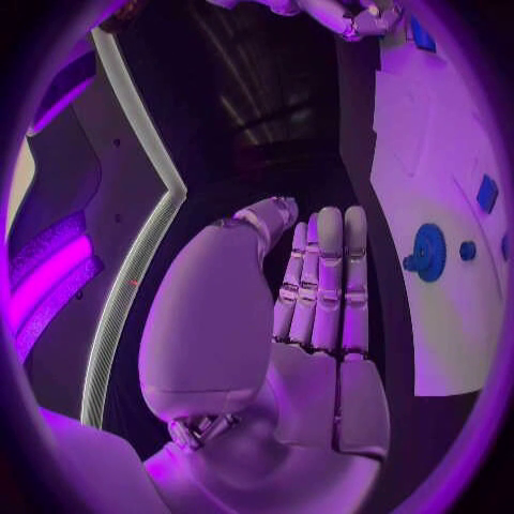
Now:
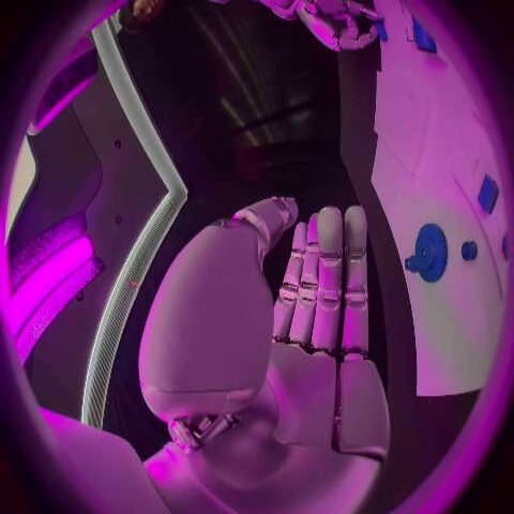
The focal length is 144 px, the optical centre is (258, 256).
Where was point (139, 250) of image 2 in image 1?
[139, 249]
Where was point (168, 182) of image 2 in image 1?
[168, 182]
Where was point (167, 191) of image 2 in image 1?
[167, 190]
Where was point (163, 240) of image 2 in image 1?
[162, 239]
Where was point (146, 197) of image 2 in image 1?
[145, 196]
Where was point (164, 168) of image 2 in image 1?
[163, 167]
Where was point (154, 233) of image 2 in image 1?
[154, 233]
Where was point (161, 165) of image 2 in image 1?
[160, 164]
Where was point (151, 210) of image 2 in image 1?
[150, 209]
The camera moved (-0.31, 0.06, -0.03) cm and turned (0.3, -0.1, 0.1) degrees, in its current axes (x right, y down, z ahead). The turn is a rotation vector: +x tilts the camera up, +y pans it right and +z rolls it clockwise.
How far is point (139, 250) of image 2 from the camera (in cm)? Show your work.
Match in image 1: (139, 249)
Lens distortion: too large to triangulate
Depth by eye ~ 110.9 cm
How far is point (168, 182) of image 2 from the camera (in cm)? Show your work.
Match in image 1: (168, 182)
Lens distortion: too large to triangulate
Depth by eye ~ 132.4 cm
